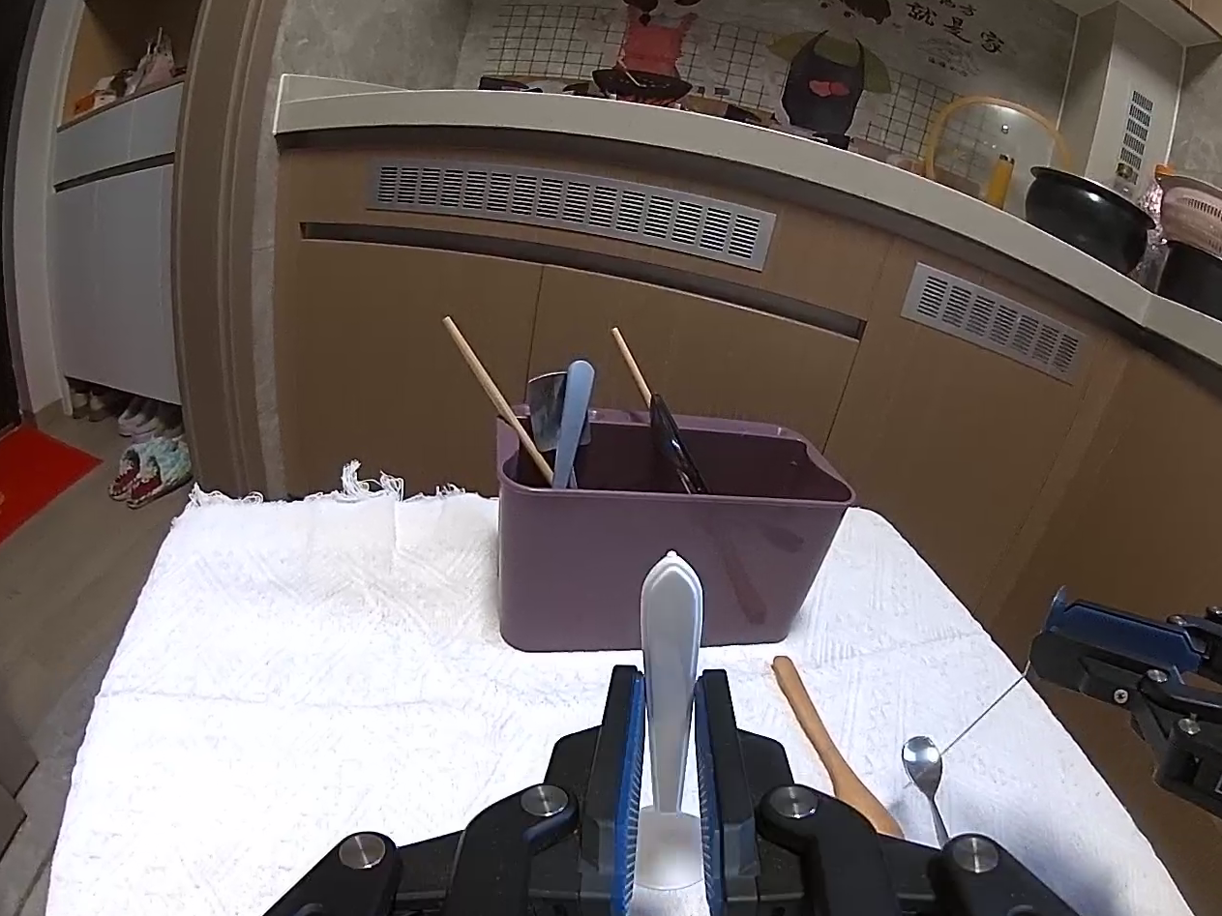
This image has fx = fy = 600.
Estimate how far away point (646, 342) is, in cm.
79.2
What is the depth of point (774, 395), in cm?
80.8
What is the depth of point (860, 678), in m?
0.35
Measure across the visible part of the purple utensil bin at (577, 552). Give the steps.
True span: about 17.8 cm
Edge pixels: (499, 532), (838, 526)
Span in the image = sqrt((838 - 499)^2 + (532 - 526)^2) = 339 px
